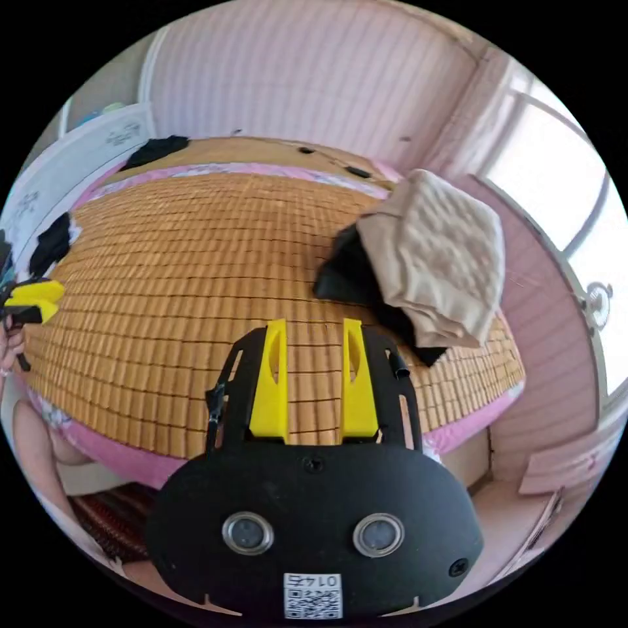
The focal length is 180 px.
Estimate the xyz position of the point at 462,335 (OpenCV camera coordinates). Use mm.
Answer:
(226, 23, 224)

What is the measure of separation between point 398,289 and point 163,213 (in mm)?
569

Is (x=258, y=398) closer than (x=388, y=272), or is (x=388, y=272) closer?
(x=258, y=398)

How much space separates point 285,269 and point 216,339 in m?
0.168

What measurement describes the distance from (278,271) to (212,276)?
0.114 meters

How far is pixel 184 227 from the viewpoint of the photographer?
0.319 m

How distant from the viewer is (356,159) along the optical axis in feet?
3.326

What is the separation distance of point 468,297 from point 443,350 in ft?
0.324

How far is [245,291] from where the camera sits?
0.903 ft

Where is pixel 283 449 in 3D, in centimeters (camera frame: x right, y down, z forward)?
(-0.9, 3.9, 4.8)

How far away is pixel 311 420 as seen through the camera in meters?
0.207

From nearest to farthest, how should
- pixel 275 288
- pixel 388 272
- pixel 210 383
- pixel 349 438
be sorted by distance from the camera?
pixel 349 438, pixel 210 383, pixel 388 272, pixel 275 288

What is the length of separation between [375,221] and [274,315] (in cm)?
22.0

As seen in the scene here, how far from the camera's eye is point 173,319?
0.221 meters

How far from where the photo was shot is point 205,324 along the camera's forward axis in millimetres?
233

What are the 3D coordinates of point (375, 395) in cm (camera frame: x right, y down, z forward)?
(2.5, 3.1, 6.9)

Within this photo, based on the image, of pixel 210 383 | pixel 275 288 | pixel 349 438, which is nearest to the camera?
pixel 349 438

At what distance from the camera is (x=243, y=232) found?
0.344 meters

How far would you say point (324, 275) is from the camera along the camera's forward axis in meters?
0.292

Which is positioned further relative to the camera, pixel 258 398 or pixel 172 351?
pixel 172 351

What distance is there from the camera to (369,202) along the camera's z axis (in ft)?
1.908

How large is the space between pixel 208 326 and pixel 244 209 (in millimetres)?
324

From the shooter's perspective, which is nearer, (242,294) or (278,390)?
(278,390)
